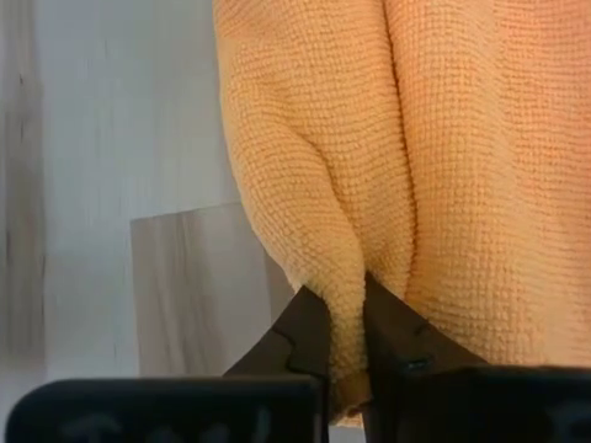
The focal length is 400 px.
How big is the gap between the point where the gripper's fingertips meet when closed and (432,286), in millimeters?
28

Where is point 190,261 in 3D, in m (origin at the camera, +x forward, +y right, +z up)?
(0.093, -0.025, -0.009)

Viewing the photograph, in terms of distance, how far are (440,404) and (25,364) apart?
9.7 cm

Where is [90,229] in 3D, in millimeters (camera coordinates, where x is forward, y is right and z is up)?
(100, -52, -2)

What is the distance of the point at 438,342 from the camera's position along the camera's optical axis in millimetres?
69

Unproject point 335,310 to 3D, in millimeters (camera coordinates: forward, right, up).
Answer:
(85, 9, -19)

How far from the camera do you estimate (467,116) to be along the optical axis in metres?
0.092

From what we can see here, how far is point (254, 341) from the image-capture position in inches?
3.55

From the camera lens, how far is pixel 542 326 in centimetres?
8.9

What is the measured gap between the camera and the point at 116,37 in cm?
10.5

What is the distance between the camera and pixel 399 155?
3.86 inches

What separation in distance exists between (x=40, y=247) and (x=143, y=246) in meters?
0.029

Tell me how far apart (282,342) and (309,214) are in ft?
0.101

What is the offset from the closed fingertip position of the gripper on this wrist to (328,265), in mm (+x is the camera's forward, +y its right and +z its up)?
(-23, -2, 10)

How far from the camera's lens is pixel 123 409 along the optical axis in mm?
34

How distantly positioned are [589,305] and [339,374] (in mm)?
63

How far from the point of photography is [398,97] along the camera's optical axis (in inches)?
3.94

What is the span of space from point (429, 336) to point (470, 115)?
0.173 feet

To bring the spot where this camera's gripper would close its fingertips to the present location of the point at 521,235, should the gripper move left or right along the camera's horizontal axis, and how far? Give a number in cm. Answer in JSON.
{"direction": "right", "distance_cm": 4.3}

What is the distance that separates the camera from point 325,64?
0.094m

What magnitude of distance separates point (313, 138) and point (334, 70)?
0.017 m
